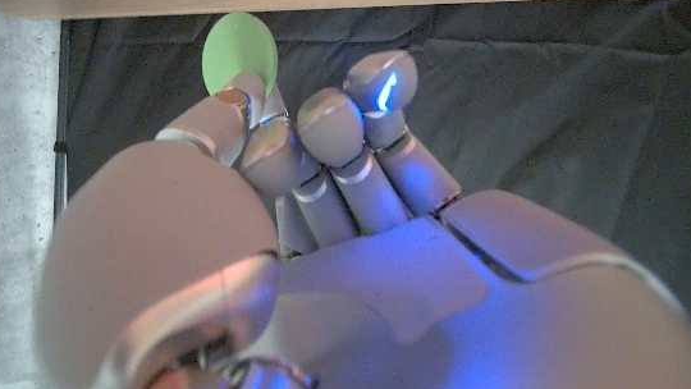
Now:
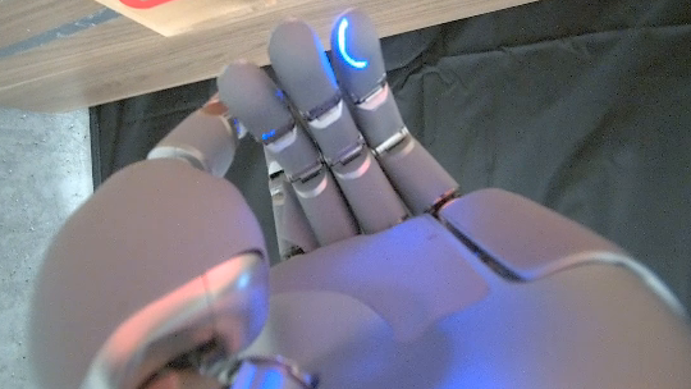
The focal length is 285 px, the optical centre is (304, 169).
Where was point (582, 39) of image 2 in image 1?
[557, 47]
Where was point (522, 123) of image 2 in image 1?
[490, 117]
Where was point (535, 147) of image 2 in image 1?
[497, 142]
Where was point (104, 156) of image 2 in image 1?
[73, 77]
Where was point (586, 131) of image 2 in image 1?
[543, 134]
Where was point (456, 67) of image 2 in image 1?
[441, 51]
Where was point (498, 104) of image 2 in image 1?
[472, 94]
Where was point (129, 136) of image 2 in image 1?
[103, 60]
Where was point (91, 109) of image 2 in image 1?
[63, 23]
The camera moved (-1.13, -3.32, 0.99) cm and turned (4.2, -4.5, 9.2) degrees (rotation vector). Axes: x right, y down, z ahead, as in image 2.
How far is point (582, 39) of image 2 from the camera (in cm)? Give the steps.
Match in image 1: (557, 47)
Lens distortion: small, but non-square pixels can throw off triangulation
Estimated depth: about 44.6 cm
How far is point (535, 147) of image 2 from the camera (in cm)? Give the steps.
Match in image 1: (497, 142)
Lens distortion: small
With the camera's turn undone = (497, 142) rotated by (-4.2, 4.5, -9.2) degrees = (524, 128)
Parallax in y = 128 - 147 = -19 px
Pixels from centre = 128 - 169 = -41 px
Depth = (focal length * move down - pixels from centre * move ahead) / parallax = (285 * (-3.32) - (-41) * 0.99) / (-19) = (-946.2 - (-40.59)) / (-19) = -905.61 / (-19) = 47.7 cm
